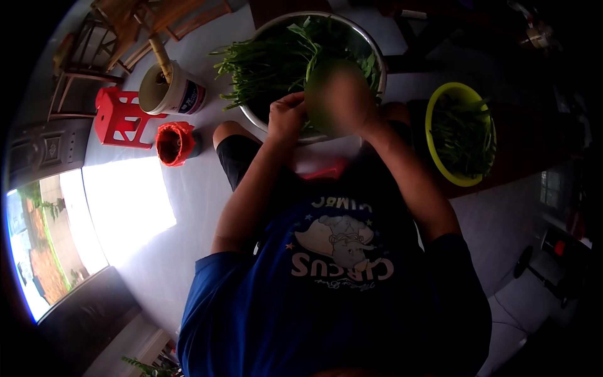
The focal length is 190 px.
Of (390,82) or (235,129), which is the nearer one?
(235,129)

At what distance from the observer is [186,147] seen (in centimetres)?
88.2

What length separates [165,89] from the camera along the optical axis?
0.803 metres

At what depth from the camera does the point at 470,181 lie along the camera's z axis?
1.442 feet

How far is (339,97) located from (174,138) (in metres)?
1.025

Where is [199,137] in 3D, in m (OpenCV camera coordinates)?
(-0.649, -0.337, 1.040)

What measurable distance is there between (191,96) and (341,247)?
42.97 inches

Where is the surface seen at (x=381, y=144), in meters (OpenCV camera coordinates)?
(0.146, -0.090, 0.336)

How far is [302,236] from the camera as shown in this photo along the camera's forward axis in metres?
0.300

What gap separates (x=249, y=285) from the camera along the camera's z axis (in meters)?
0.213

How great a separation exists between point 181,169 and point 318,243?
50.01 inches

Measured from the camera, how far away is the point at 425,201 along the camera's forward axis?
0.992ft

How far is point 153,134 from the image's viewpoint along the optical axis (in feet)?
3.798

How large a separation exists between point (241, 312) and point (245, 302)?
15 mm

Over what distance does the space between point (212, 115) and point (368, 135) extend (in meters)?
1.110

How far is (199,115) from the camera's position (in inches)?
41.66

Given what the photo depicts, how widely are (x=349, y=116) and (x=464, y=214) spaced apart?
1233mm

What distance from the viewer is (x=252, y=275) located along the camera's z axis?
0.230m

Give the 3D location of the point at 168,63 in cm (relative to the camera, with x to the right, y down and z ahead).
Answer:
(-66.1, -62.4, 60.4)
